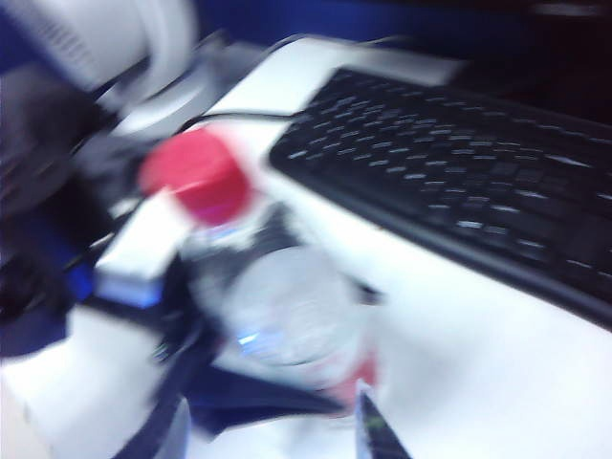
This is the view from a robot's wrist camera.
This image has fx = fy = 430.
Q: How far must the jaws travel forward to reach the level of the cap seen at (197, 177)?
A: 57 mm
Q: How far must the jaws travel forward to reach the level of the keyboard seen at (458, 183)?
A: 264 mm
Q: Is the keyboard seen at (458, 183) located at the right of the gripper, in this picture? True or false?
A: true
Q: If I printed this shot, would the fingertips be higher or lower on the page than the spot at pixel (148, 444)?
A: higher
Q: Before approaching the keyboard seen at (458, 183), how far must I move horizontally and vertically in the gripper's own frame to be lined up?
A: right by 124 mm / down by 73 mm
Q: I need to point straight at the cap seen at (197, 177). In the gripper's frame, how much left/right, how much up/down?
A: left by 27 mm / up by 26 mm
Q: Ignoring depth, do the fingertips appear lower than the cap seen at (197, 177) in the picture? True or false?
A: true
